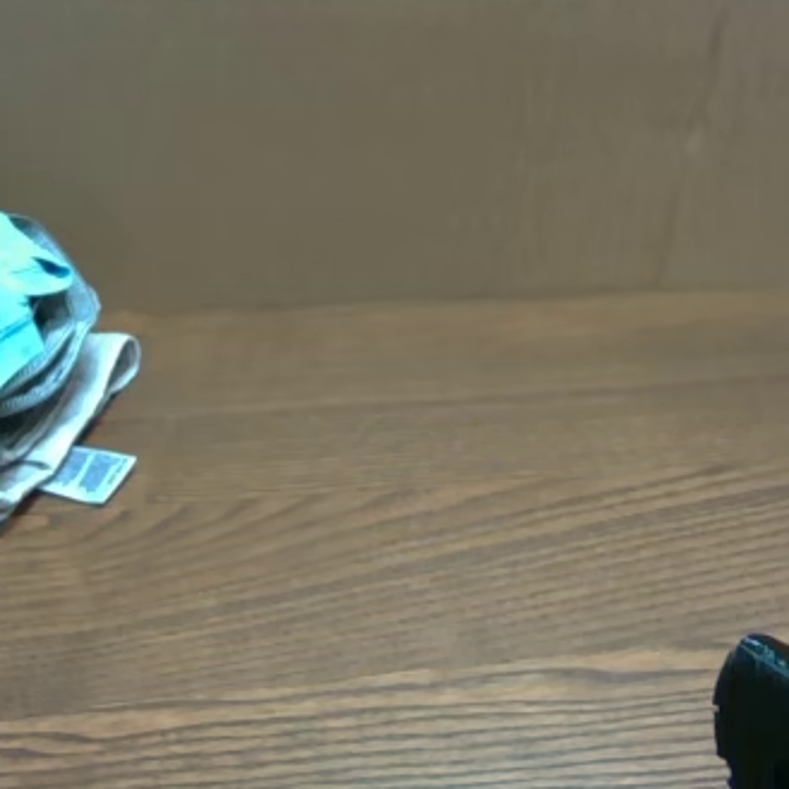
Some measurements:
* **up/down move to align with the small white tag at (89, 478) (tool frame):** Down: 0.151 m
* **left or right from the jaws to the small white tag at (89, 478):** Left
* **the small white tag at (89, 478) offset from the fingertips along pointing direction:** 0.275 m
